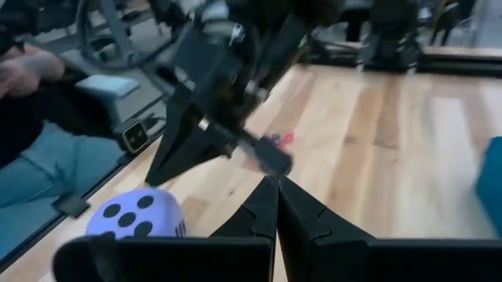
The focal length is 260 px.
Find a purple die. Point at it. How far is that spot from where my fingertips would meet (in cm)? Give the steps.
Where the fingertips would meet: at (275, 185), depth: about 10.9 cm
Purple die: at (142, 214), depth: about 24.2 cm
Forward = object depth - fingertip depth = 24.2 - 10.9 = 13.3 cm
Right of the fingertips: about -11.4 cm
Down from the fingertips: about 5.1 cm
Total distance = sqrt(forward^2 + right^2 + down^2) = sqrt(13.3^2 + (-11.4)^2 + 5.1^2) = 18.2 cm
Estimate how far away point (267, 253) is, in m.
0.035
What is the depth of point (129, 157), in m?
0.435
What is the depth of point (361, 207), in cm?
31.3
